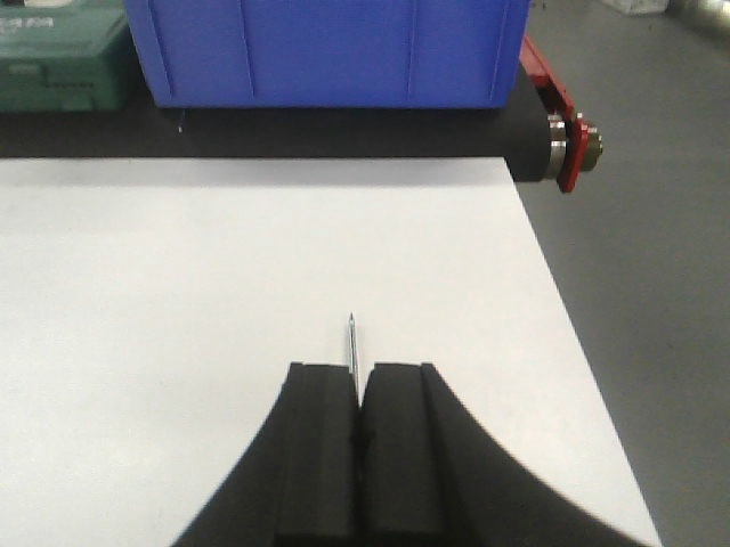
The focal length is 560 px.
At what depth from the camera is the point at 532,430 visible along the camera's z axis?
0.40 m

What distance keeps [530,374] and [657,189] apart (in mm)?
1780

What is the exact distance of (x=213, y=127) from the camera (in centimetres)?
70.3

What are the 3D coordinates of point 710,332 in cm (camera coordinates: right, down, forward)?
(87.1, 19.8, 144.5)

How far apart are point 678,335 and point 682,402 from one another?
0.21m

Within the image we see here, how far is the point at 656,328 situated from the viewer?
57.22 inches

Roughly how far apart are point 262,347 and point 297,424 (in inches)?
14.85

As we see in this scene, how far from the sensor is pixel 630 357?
4.533 feet

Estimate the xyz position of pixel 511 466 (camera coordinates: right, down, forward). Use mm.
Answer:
(21, 30, 81)

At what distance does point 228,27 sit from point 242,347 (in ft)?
1.26

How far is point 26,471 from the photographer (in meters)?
0.38

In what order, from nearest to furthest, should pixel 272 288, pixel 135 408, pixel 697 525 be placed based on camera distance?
pixel 135 408 → pixel 272 288 → pixel 697 525

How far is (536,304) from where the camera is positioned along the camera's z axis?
49.1cm

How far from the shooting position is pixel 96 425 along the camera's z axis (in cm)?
40.2

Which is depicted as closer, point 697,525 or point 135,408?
point 135,408

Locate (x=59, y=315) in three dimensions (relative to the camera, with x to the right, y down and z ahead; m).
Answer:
(-0.260, 0.052, 0.489)

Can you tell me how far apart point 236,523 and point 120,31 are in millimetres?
791

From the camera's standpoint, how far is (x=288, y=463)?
83 millimetres

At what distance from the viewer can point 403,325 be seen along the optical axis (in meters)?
0.48

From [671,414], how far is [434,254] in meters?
1.00

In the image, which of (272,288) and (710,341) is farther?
(710,341)

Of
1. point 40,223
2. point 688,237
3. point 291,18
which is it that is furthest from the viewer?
point 688,237

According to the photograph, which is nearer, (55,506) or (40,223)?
(55,506)
